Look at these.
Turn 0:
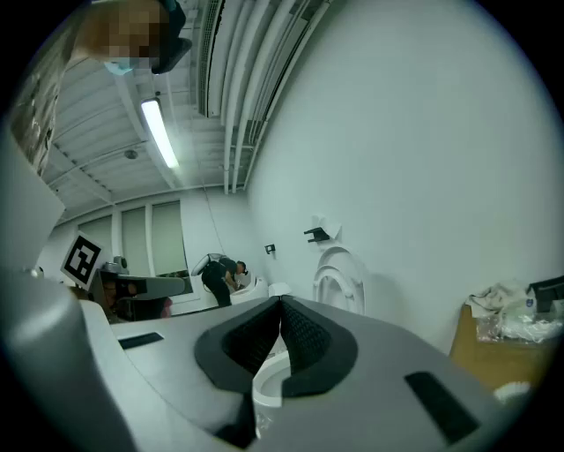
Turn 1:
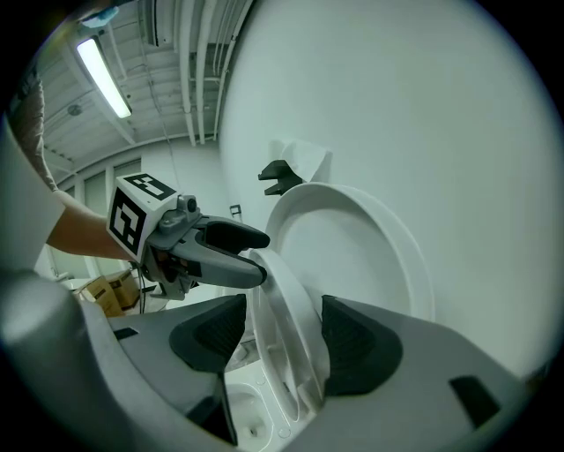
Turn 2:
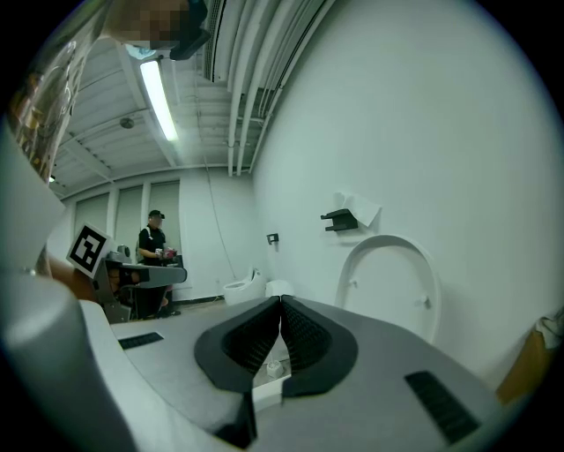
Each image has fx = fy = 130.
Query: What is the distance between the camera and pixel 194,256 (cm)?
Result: about 230 centimeters
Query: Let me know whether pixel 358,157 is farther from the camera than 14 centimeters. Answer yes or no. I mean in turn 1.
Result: yes
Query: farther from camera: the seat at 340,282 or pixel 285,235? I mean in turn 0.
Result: pixel 285,235
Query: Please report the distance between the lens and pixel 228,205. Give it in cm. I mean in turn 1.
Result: about 243 centimeters
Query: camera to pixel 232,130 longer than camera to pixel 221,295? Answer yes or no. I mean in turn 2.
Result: no
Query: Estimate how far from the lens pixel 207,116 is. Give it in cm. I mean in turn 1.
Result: about 167 centimeters
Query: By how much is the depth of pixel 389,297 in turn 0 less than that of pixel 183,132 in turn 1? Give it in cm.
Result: 132 centimeters
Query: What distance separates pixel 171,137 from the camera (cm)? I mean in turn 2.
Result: about 138 centimeters
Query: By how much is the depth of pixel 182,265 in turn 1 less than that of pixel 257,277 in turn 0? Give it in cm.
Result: 207 centimeters
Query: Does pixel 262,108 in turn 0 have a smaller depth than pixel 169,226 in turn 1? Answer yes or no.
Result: no
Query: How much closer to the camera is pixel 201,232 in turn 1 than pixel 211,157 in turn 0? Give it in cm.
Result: 205 centimeters
